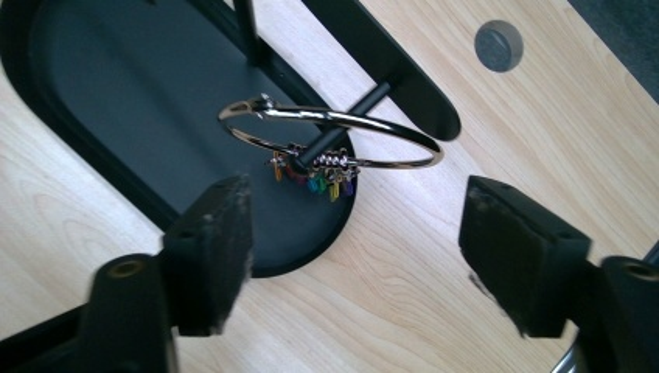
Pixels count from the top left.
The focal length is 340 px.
**Quick one: depth of pixel <465, 104>?
1. 65 millimetres 2. 142 millimetres 3. 310 millimetres**
3

**Find the depth of the round grey plug at pixel <498, 45>.
1. 323 millimetres 2. 204 millimetres**
1

**Check whether the distance from the camera to pixel <75, 59> is below 400 millimetres.
1. No 2. Yes**
2

**Pixel <610, 173> and pixel <261, 120>: which of them is farther from the lens?
1. pixel <261, 120> 2. pixel <610, 173>**
2

**How far away does pixel <30, 294> sit from the point where this was shot?
1. 183 millimetres 2. 128 millimetres 3. 263 millimetres**
3

**need distance pixel <30, 294> to the round grey plug at pixel <498, 45>
1. 215 millimetres 2. 2074 millimetres 3. 975 millimetres 4. 458 millimetres**
4

**Pixel <418, 330> — depth?
1. 300 millimetres 2. 1700 millimetres 3. 535 millimetres 4. 954 millimetres**
1

**how far is pixel <75, 59> from pixel <53, 229> in real life
1. 136 millimetres 2. 289 millimetres 3. 614 millimetres 4. 64 millimetres**
1

